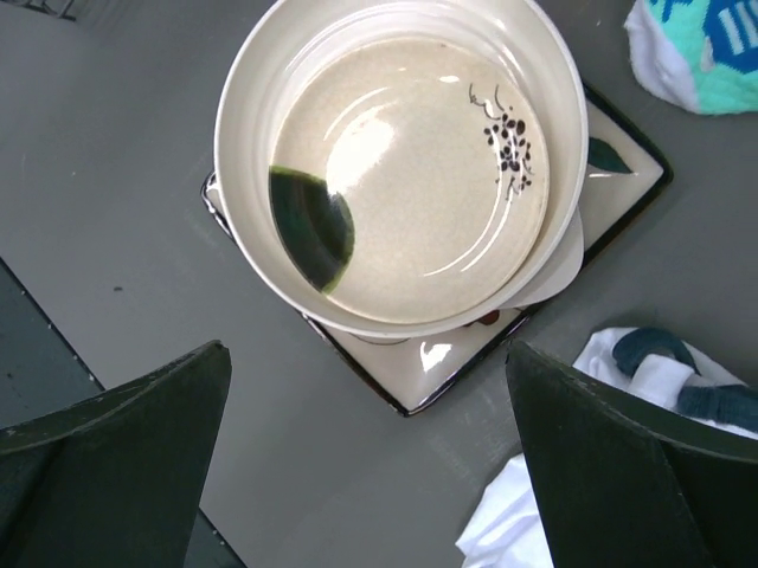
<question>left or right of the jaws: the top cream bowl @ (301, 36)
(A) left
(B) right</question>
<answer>(A) left</answer>
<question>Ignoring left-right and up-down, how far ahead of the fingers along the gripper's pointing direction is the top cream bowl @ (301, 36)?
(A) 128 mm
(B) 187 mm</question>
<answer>(B) 187 mm</answer>
